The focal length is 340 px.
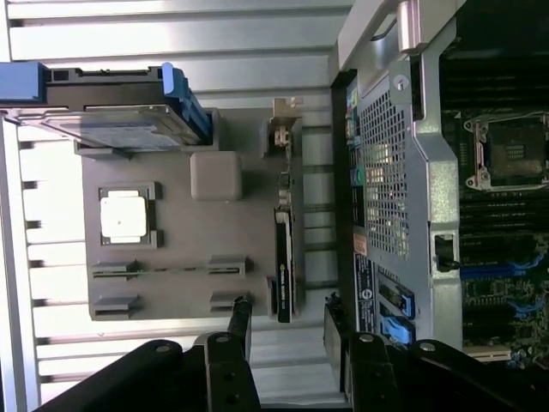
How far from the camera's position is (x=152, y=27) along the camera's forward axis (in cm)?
33.5

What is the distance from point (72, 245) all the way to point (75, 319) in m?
0.076

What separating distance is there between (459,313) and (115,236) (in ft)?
0.942

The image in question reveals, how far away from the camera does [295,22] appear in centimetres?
33.8

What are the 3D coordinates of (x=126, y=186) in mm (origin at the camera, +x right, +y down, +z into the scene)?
(-141, -22, 322)

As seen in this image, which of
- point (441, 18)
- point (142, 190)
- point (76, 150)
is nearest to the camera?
point (441, 18)

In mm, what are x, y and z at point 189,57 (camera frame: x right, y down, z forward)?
(-85, -153, 337)

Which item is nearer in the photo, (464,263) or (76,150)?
(76,150)

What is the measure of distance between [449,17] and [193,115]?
0.164m

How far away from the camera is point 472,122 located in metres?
0.327

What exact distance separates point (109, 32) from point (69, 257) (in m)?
0.230

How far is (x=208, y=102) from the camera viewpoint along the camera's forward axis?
339mm

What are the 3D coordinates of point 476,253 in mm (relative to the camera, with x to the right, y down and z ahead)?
(201, 43, 332)

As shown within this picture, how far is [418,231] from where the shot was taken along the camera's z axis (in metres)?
0.191

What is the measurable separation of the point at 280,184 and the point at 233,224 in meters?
0.082

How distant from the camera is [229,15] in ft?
1.103

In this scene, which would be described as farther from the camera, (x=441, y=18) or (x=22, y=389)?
(x=22, y=389)

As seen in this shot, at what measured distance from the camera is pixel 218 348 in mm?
97

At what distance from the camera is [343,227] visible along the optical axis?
0.329 meters

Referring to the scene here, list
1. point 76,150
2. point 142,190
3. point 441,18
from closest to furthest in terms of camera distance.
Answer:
point 441,18 < point 76,150 < point 142,190

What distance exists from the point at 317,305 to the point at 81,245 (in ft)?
0.815

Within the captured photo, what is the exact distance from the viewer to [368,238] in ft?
0.932
